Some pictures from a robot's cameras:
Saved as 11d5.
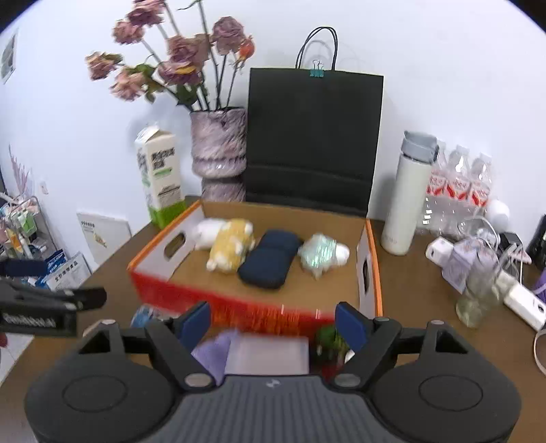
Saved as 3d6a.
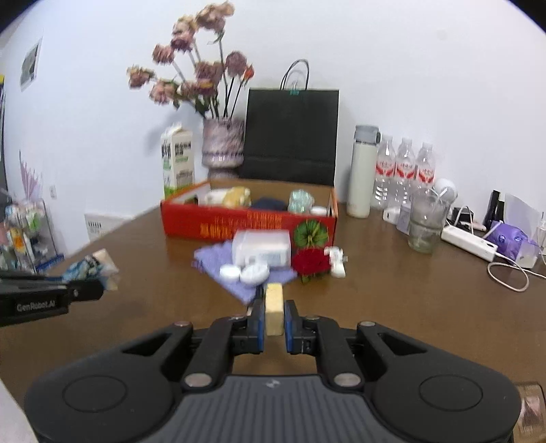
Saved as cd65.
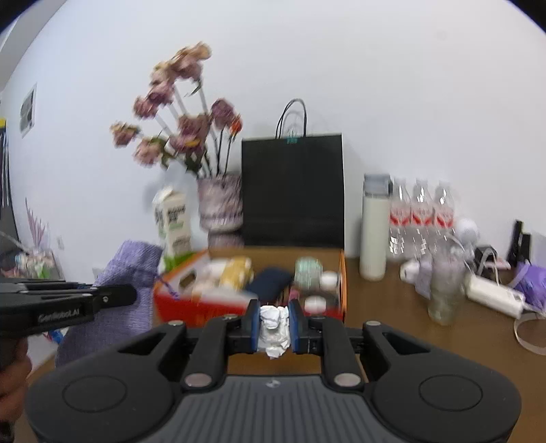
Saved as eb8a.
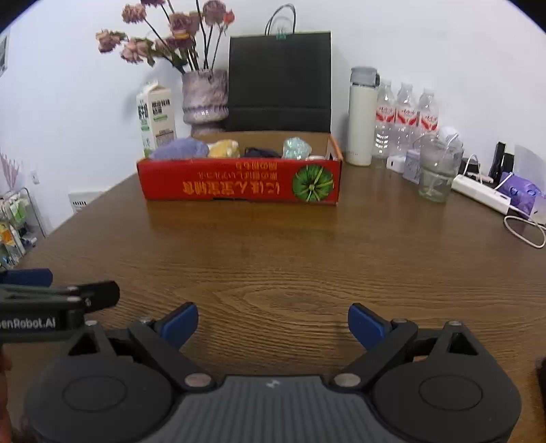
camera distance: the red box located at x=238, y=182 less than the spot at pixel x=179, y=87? yes
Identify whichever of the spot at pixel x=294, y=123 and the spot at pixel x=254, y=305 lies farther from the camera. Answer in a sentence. Comparing how far the spot at pixel x=294, y=123 and the spot at pixel x=254, y=305 are from the camera, the farther is the spot at pixel x=294, y=123.
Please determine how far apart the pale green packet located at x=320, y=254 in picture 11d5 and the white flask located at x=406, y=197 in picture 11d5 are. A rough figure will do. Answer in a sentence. From the pale green packet located at x=320, y=254 in picture 11d5 to the white flask located at x=406, y=197 in picture 11d5 it is 19cm.
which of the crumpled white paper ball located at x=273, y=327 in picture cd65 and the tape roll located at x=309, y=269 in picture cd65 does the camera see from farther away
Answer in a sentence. Checking the crumpled white paper ball located at x=273, y=327 in picture cd65 against the tape roll located at x=309, y=269 in picture cd65, the farther from the camera turns out to be the tape roll.
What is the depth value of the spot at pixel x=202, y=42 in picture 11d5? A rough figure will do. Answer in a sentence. The spot at pixel x=202, y=42 in picture 11d5 sits 31cm from the camera.
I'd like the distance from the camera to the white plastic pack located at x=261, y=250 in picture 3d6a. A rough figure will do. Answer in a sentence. Looking through the camera, the white plastic pack located at x=261, y=250 in picture 3d6a is about 36cm away.
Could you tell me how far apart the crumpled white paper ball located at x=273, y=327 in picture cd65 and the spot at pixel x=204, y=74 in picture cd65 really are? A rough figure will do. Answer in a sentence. The estimated distance from the spot at pixel x=204, y=74 in picture cd65 to the crumpled white paper ball located at x=273, y=327 in picture cd65 is 80cm.
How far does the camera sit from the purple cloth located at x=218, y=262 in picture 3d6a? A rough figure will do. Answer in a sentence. The purple cloth located at x=218, y=262 in picture 3d6a is at a depth of 38cm.
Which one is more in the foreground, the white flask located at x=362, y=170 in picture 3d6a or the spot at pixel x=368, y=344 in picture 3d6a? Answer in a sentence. Measured from the camera, the closer of the white flask located at x=362, y=170 in picture 3d6a and the spot at pixel x=368, y=344 in picture 3d6a is the spot at pixel x=368, y=344 in picture 3d6a.
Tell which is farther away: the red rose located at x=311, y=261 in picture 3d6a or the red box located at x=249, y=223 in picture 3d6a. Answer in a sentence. Of the red rose located at x=311, y=261 in picture 3d6a and the red box located at x=249, y=223 in picture 3d6a, the one sitting further away is the red box.
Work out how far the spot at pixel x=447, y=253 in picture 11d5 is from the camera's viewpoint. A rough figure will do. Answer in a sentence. The spot at pixel x=447, y=253 in picture 11d5 sits 42cm from the camera.
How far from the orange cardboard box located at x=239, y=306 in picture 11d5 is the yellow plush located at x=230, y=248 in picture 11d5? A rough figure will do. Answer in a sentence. The direct distance between the yellow plush located at x=230, y=248 in picture 11d5 and the orange cardboard box located at x=239, y=306 in picture 11d5 works out to 14cm.
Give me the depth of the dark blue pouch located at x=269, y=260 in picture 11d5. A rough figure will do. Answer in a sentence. The photo places the dark blue pouch located at x=269, y=260 in picture 11d5 at a depth of 39cm.
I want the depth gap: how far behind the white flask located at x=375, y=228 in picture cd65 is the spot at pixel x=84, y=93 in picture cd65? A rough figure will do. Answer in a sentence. Relative to the white flask located at x=375, y=228 in picture cd65, the spot at pixel x=84, y=93 in picture cd65 is further back by 27cm.
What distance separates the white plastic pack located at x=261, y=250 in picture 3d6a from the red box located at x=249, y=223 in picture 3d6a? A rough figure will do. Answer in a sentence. A string stretched from the white plastic pack located at x=261, y=250 in picture 3d6a to the red box located at x=249, y=223 in picture 3d6a would measure 9cm.
